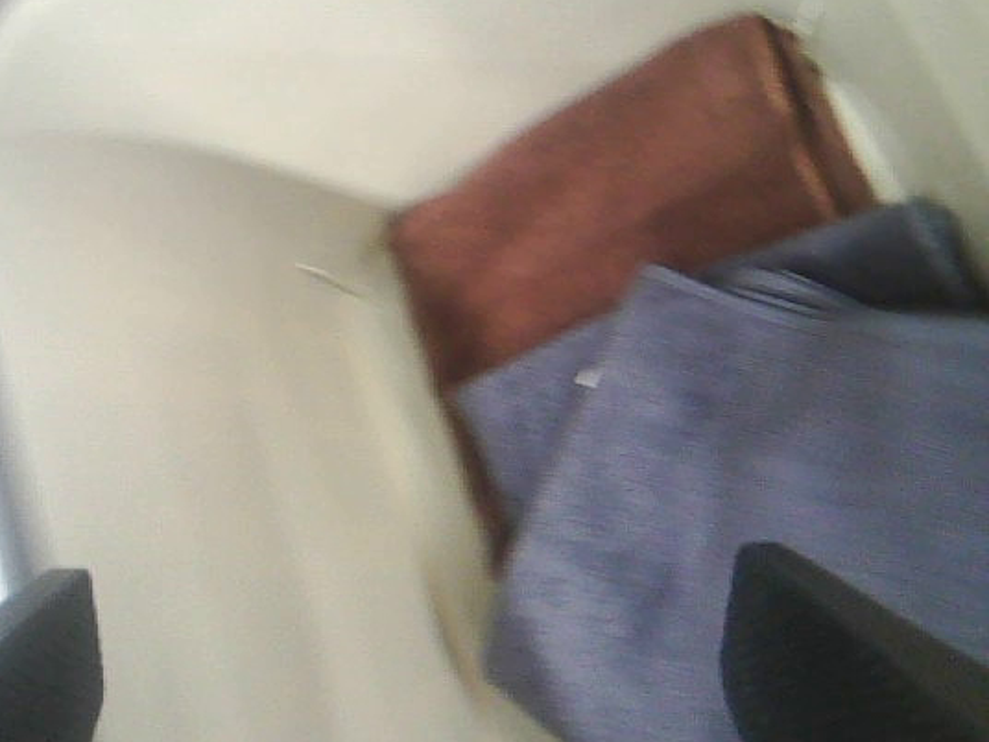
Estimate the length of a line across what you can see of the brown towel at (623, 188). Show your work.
Real span ≈ 16.1 cm
Edges: (410, 283), (823, 100)
Span in pixels = √((823 − 410)² + (283 − 100)²) = 452 px
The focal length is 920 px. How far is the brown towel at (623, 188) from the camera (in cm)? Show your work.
Distance = focal length × real span ÷ span in pixels = 920 × 16.1 ÷ 452 = 32.8 cm
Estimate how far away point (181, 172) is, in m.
0.292
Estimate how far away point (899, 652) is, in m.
0.089
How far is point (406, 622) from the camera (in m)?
0.348
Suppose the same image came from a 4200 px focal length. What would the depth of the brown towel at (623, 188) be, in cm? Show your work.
Distance = focal length × real span ÷ span in pixels = 4200 × 16.1 ÷ 452 = 149.6 cm
